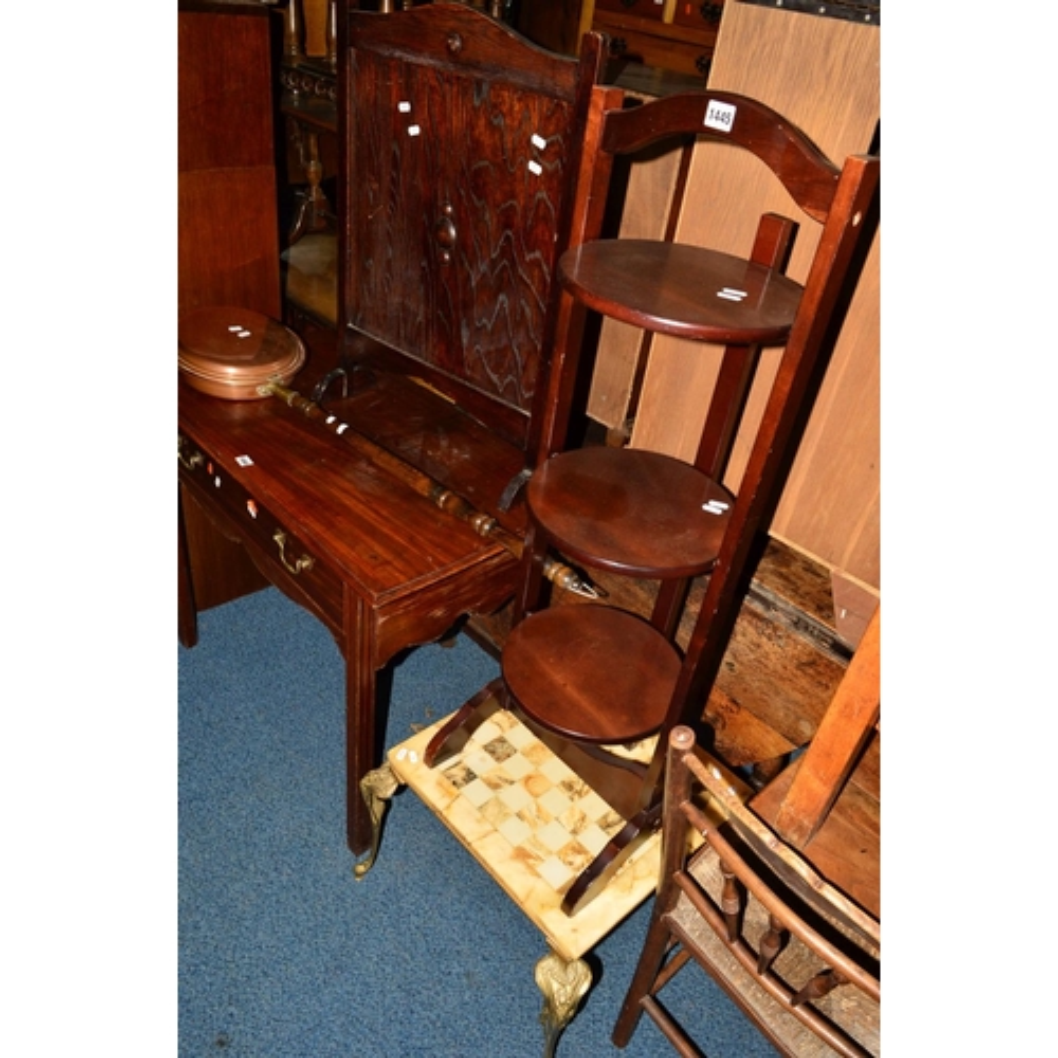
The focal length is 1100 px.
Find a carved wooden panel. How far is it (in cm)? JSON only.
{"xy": [455, 221], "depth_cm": 193.1}
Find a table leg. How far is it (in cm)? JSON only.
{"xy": [360, 720], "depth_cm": 201.0}
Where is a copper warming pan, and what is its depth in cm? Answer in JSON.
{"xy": [235, 352], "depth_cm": 226.0}
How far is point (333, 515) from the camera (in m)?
1.991
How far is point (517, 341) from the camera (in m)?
1.932
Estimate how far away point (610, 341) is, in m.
2.297
